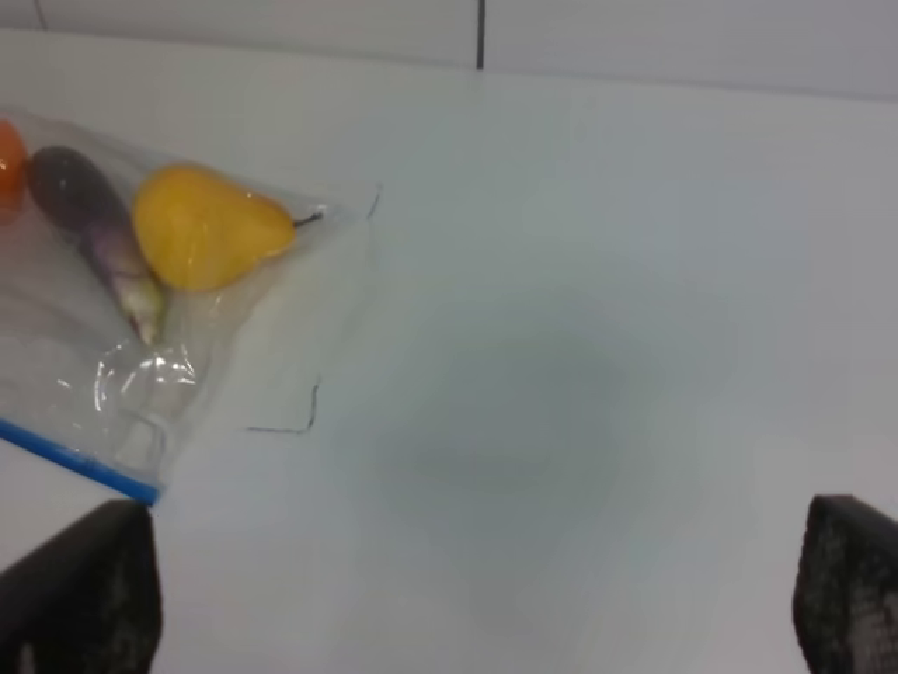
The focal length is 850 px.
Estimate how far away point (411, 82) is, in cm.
68.0
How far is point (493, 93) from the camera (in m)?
0.671
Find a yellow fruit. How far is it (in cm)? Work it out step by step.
Position in the image: (204, 228)
Opposite edges: (134, 199), (259, 261)
Size in the image = √((259 − 134)² + (261 − 199)²) = 140 px
Physical size ≈ 8.1 cm
Depth = focal length × physical size ÷ size in the image = 850 × 8.1 ÷ 140 = 49.2 cm
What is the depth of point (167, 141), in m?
0.627
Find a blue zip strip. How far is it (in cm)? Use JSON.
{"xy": [30, 441], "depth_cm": 45.8}
